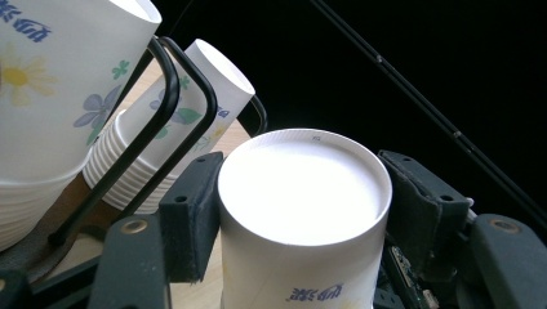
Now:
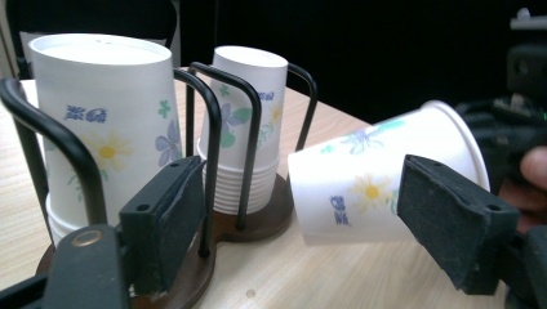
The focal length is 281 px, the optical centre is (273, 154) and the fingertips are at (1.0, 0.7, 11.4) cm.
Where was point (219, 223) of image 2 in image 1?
[98, 213]
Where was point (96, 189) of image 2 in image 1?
out of view
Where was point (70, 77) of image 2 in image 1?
out of view
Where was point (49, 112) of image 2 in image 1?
out of view
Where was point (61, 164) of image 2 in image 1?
out of view
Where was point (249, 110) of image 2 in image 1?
[199, 115]
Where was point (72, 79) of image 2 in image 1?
out of view
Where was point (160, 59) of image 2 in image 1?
[147, 19]
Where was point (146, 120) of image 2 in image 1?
[93, 70]
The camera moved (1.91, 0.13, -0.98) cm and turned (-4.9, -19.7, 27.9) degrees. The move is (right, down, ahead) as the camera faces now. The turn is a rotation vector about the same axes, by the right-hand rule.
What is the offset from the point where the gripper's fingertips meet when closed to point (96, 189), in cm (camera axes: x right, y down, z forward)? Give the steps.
Same point in image 1: out of view, so can't triangulate
Depth by eye ≈ 9.9 cm
Right of the camera ≈ -6.4 cm
Down from the camera ≈ 1.3 cm
Offset = (right, down, depth) − fingertips = (-6.4, 1.3, 9.9) − (1.0, 0.7, 11.4) = (-7.4, 0.6, -1.5) cm
Between the fingers? no
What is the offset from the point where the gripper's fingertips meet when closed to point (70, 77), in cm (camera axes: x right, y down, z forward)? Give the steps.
Same point in image 1: out of view, so can't triangulate
Depth by eye ≈ 10.3 cm
Right of the camera ≈ -7.6 cm
Down from the camera ≈ -2.9 cm
Offset = (right, down, depth) − fingertips = (-7.6, -2.9, 10.3) − (1.0, 0.7, 11.4) = (-8.6, -3.6, -1.1) cm
Between the fingers? no
